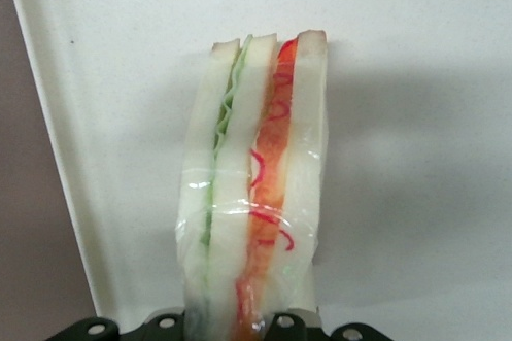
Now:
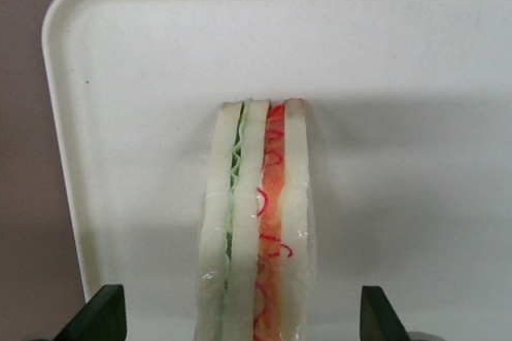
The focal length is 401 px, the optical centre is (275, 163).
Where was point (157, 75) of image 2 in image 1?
[153, 28]
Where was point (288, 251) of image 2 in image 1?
moved
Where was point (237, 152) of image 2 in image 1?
moved
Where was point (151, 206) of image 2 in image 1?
[158, 185]
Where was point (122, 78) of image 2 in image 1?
[112, 34]
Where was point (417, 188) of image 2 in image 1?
[470, 144]
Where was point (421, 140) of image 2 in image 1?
[474, 86]
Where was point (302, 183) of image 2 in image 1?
moved
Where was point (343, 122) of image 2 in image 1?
[378, 69]
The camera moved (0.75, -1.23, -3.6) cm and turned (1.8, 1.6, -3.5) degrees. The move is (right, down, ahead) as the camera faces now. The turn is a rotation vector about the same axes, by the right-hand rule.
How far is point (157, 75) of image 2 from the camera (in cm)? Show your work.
In image 1: (153, 28)
Lens distortion: small
With the camera's turn undone = (153, 28) rotated by (-1.8, -1.6, 3.5) degrees = (150, 33)
Shift in y = 33 - 75 = -42 px
Pixels from centre = 33 - 163 = -130 px
Depth = (focal length * move down - pixels from centre * move ahead) / shift = (401 * (-1.23) - (-130) * (-3.6)) / (-42) = (-493.23 - 468) / (-42) = -961.23 / (-42) = 22.9 cm
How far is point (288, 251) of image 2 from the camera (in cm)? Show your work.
In image 1: it moved, so can't triangulate
Estimated depth ~ 17.0 cm
